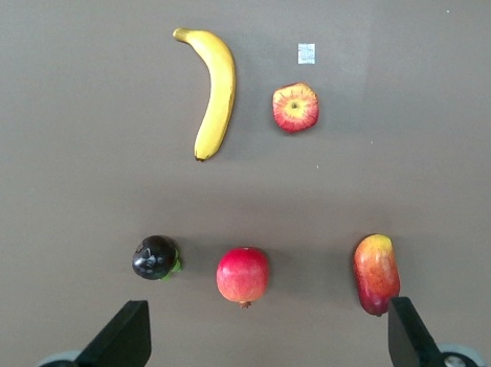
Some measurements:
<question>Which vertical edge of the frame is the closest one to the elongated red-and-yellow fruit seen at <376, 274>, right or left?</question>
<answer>right</answer>
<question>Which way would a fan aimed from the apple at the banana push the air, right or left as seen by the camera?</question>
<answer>left</answer>
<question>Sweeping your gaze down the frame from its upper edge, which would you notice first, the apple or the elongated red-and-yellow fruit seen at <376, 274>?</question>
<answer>the apple</answer>
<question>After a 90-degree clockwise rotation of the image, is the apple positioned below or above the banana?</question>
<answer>below</answer>
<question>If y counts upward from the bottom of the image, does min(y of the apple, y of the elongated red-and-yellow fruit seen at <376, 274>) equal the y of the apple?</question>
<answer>no</answer>
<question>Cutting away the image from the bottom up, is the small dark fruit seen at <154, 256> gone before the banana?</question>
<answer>yes</answer>
